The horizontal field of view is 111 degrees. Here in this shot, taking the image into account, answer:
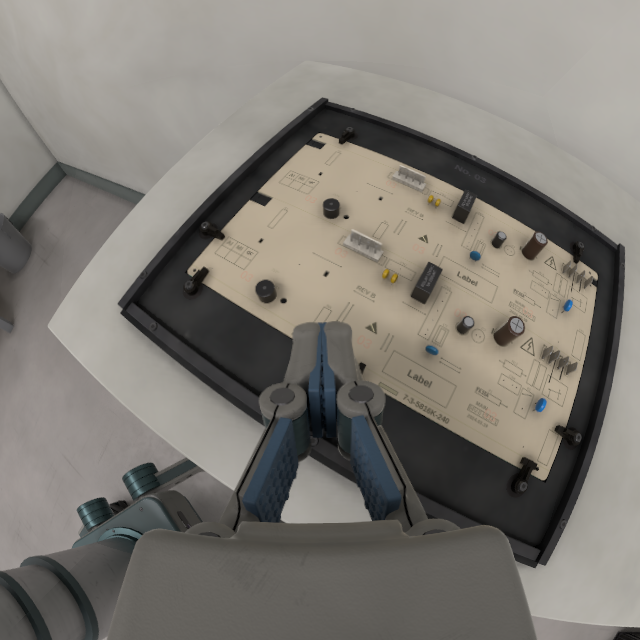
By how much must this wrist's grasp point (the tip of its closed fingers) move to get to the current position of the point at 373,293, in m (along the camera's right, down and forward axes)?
(0.032, -0.034, 0.067)

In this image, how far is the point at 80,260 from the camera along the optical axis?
4.033ft

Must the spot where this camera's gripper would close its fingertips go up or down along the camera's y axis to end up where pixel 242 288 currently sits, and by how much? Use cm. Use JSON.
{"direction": "up", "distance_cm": 3.8}

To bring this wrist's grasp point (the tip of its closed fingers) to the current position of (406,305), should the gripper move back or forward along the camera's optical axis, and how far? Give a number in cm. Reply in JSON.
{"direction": "forward", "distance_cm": 6.3}

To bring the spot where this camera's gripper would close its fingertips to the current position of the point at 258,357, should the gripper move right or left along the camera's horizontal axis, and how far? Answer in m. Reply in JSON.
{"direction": "left", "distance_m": 0.037}

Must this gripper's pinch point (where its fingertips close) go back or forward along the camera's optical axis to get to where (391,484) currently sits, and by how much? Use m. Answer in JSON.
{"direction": "back", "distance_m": 0.064}

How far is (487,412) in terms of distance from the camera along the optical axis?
0.17 meters

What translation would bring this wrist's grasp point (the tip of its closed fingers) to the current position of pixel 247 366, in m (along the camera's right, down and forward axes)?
(-0.044, 0.009, 0.053)

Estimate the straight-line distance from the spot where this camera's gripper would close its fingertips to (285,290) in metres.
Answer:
0.08

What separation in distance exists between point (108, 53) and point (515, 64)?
2.861ft

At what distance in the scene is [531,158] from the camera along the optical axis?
266 millimetres

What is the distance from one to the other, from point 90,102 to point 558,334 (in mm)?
1289

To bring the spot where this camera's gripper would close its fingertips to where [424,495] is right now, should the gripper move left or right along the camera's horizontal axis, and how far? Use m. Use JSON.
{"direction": "right", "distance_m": 0.055}

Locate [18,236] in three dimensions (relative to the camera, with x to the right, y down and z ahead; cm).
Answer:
(-157.5, -43.6, 117.6)

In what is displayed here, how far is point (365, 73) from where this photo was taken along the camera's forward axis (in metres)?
0.33

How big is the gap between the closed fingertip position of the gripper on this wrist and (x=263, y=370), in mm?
63

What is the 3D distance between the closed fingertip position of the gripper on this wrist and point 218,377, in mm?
76

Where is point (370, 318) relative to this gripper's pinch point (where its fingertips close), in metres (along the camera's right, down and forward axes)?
(0.029, -0.019, 0.061)

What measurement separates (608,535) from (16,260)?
213.5 centimetres

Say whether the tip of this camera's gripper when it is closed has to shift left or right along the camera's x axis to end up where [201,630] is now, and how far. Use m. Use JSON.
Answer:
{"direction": "left", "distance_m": 0.019}
